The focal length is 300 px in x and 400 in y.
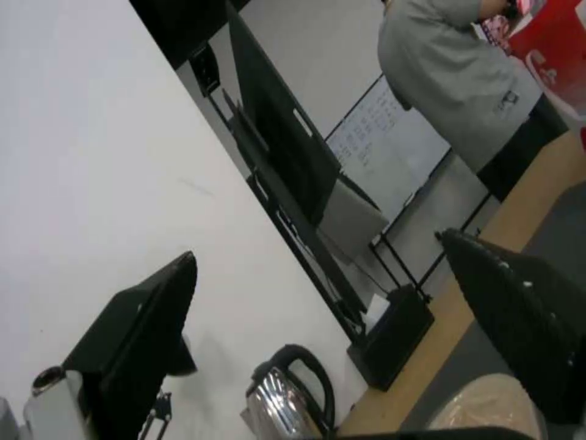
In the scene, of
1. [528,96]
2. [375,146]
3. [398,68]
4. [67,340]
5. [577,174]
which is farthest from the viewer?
[375,146]

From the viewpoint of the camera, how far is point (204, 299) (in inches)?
34.80

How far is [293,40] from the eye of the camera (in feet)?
12.217

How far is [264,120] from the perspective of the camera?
1.082 meters

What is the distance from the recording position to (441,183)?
11.416ft

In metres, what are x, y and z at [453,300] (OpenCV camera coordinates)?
(0.425, 0.156, 0.771)

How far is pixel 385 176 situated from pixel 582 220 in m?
2.713

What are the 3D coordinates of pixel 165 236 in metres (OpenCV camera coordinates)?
(-0.391, 0.037, 0.918)

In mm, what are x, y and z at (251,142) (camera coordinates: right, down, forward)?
(-151, -220, 1105)

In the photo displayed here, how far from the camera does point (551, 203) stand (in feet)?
2.291

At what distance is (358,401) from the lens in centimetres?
82.2

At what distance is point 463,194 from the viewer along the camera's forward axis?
3473 millimetres

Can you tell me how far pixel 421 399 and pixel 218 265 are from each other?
59.8 cm

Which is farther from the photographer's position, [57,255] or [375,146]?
[375,146]

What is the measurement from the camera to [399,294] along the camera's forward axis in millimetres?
810

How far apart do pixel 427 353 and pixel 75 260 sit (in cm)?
101.8

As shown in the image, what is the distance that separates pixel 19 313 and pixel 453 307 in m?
1.241

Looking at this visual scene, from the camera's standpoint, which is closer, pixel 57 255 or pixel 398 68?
pixel 57 255

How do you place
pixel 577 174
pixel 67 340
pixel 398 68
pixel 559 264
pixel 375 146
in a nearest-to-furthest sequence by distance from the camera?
pixel 559 264
pixel 577 174
pixel 67 340
pixel 398 68
pixel 375 146

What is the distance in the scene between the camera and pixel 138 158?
0.956m

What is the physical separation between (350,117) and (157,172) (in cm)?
268.2

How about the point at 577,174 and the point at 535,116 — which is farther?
the point at 535,116

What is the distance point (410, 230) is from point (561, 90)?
3013 millimetres
